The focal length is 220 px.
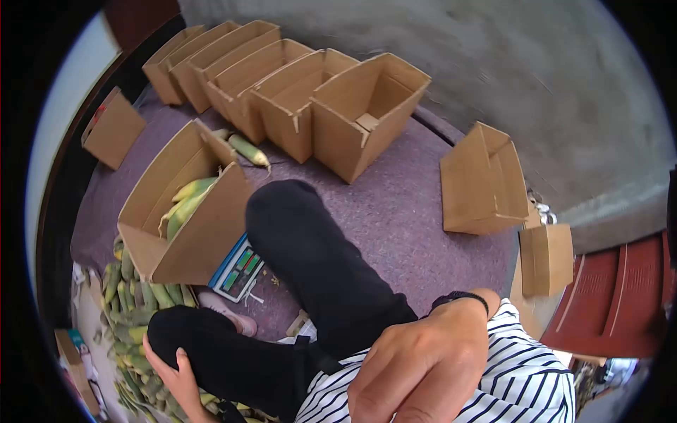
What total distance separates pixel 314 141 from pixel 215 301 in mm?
655

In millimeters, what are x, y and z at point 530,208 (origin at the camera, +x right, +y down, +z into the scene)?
(1006, -66, 933)

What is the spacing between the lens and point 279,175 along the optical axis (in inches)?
29.49

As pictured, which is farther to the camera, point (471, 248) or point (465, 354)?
point (471, 248)

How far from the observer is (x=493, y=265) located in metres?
0.79

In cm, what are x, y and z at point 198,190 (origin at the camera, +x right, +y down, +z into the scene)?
(-41.2, -7.9, 46.3)

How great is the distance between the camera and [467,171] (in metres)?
0.72

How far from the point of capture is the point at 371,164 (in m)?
0.83

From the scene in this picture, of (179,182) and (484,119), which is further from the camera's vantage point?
(484,119)

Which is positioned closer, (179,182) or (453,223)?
(179,182)

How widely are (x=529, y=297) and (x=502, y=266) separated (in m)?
0.26

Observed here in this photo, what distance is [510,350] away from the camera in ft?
0.52

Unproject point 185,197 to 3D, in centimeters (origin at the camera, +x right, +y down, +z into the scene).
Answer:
(-45.4, -6.0, 45.2)

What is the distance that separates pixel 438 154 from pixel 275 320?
927 millimetres

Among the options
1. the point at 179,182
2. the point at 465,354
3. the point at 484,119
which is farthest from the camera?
the point at 484,119

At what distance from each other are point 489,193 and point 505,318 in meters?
0.61

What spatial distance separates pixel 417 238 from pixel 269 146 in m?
0.67

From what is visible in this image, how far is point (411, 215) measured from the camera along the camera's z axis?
79.8cm

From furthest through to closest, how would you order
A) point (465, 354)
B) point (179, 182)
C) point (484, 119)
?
point (484, 119), point (179, 182), point (465, 354)

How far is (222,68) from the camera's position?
0.50m

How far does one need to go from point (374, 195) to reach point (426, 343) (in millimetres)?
726

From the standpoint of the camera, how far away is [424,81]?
581 millimetres

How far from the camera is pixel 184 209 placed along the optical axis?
0.39m
